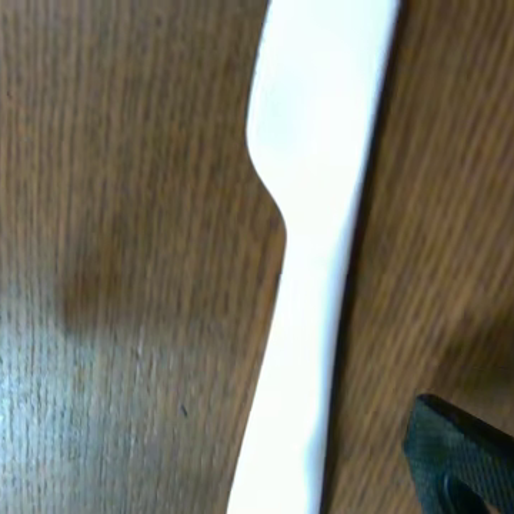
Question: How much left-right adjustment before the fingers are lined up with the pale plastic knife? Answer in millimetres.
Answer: right by 25 mm

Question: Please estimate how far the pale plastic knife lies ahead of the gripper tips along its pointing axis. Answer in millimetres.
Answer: 21 mm

